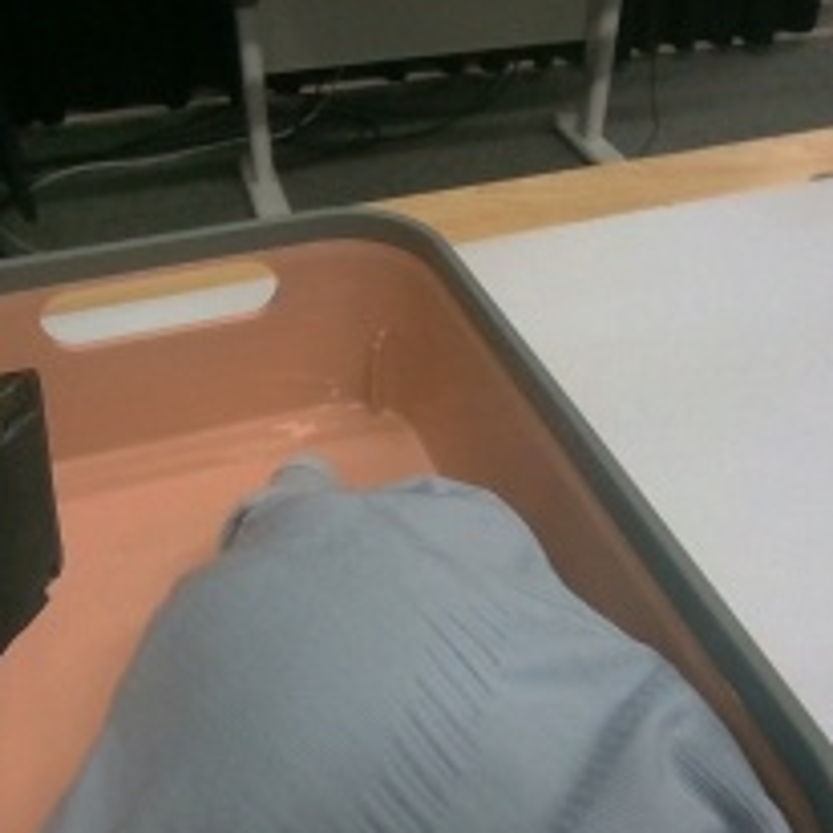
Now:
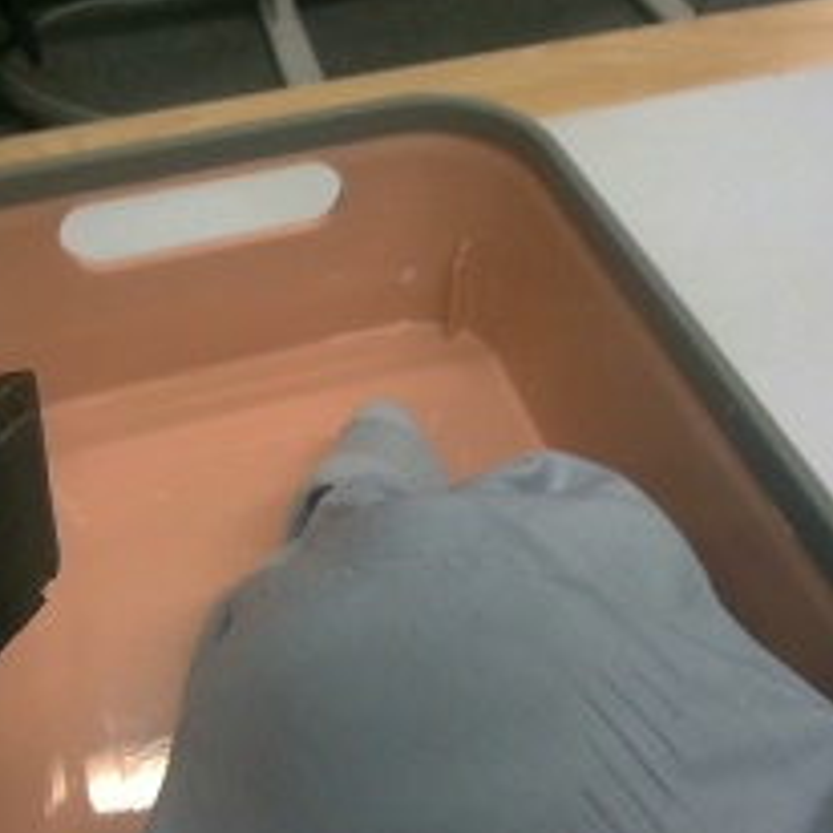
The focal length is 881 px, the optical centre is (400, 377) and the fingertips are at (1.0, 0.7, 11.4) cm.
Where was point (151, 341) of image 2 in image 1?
[116, 412]
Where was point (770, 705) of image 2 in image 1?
[579, 634]
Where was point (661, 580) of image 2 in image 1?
[505, 552]
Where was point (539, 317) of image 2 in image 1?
[440, 386]
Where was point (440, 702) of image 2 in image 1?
[316, 628]
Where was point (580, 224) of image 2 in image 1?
[463, 302]
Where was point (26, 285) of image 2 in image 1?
[11, 359]
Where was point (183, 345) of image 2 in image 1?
[144, 417]
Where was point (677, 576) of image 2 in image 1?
[518, 551]
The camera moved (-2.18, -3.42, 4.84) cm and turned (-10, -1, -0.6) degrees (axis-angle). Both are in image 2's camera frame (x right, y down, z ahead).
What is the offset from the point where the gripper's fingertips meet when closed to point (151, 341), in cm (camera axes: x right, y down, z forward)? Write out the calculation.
Match in image 1: (116, 412)
Lens distortion: small
With the camera's turn undone = (116, 412) rotated by (10, 1, 0.6) degrees = (131, 255)
Parallax in y = 255 − 341 = -86 px
Pixels from centre = 255 − 377 = -122 px
Depth = (focal length × move down − pixels from centre × move ahead) ÷ parallax = (881 × (-3.42) − (-122) × 4.84) ÷ (-86) = (-3013.02 − (-590.48)) ÷ (-86) = -2422.54 ÷ (-86) = 28.2 cm
Right of the camera = (x − centre x) × depth ÷ focal length = (151 − 400) × 28.2 ÷ 881 = -8.0 cm
Down from the camera = (y − centre y) × depth ÷ focal length = (341 − 377) × 28.2 ÷ 881 = -1.2 cm
From the fingertips = (right, down, depth) − fingertips = (-8.0, -1.2, 28.2) − (1.0, 0.7, 11.4) = (-9.0, -1.9, 16.8) cm
Between the fingers? no
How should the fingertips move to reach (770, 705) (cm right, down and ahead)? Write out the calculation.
Match in image 1: (579, 634)
Lens distortion: small
With the camera's turn undone = (579, 634) rotated by (10, 1, 0.6) degrees = (587, 476)
Parallax in y = 476 − 705 = -229 px
Pixels from centre = 476 − 377 = 99 px
Depth = (focal length × move down − pixels from centre × move ahead) ÷ parallax = (881 × (-3.42) − 99 × 4.84) ÷ (-229) = (-3013.02 − 479.16) ÷ (-229) = -3492.18 ÷ (-229) = 15.2 cm
Right of the camera = (x − centre x) × depth ÷ focal length = (770 − 400) × 15.2 ÷ 881 = 6.4 cm
Down from the camera = (y − centre y) × depth ÷ focal length = (705 − 377) × 15.2 ÷ 881 = 5.7 cm
From the fingertips = (right, down, depth) − fingertips = (6.4, 5.7, 15.2) − (1.0, 0.7, 11.4) = (5.4, 5.0, 3.8) cm
Between the fingers? no
